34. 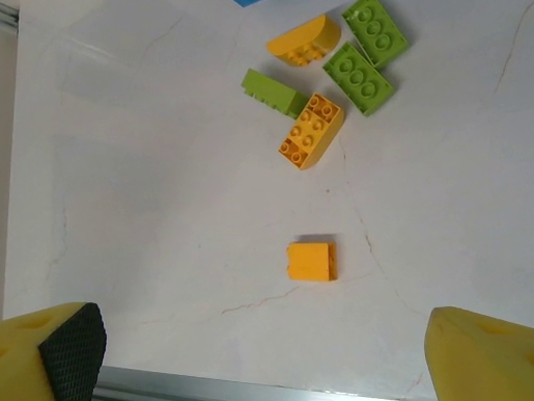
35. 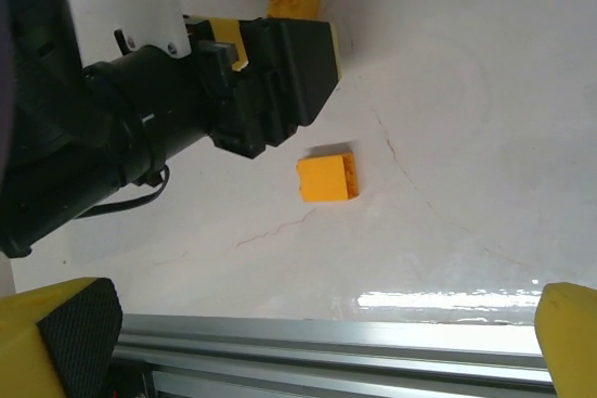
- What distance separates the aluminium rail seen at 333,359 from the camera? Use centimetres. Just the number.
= 33.1
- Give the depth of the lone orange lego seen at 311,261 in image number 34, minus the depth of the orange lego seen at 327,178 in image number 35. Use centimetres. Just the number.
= 4.9
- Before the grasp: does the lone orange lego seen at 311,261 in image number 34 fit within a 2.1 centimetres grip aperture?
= nope
